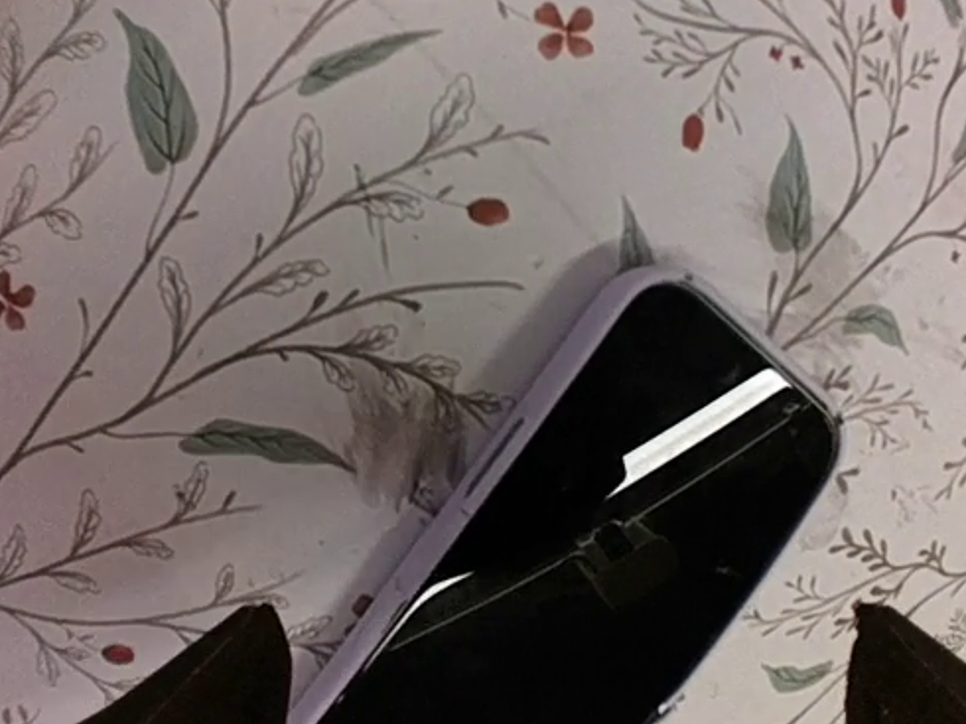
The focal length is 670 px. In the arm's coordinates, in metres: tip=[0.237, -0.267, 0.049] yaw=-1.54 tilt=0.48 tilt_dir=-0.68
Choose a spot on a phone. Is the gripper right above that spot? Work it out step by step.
Phone: pixel (629, 507)
Where the gripper would land: (510, 559)
Gap right in the picture ≈ 0.025 m
Gap up in the picture ≈ 0.008 m
Picture right, in the arm's axes = (cos(yaw), sin(yaw)) = (cos(-1.54), sin(-1.54)) = (0.031, -1.000)
Picture up, in the arm's axes = (-sin(yaw), cos(yaw)) = (1.000, 0.031)
Move = gap right · picture right + gap up · picture up = 0.025 · (0.031, -1.000) + 0.008 · (1.000, 0.031) = (0.009, -0.025) m
Goal = tip + move = (0.237, -0.267) + (0.009, -0.025) = (0.246, -0.292) m
Distance to move = √(0.009² + (-0.025)²) = 0.027 m
Lined up (within 0.02 m)? 0.027 ≥ 0.02, so no
